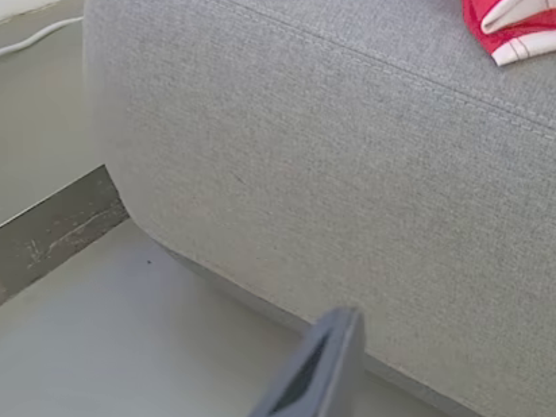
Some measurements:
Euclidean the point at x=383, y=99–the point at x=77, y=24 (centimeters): 68.1
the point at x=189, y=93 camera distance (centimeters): 44.4
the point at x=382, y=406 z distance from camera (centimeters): 55.4
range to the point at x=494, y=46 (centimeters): 33.7
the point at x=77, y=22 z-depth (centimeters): 95.8
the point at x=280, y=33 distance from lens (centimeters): 40.0
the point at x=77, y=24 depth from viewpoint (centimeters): 95.2
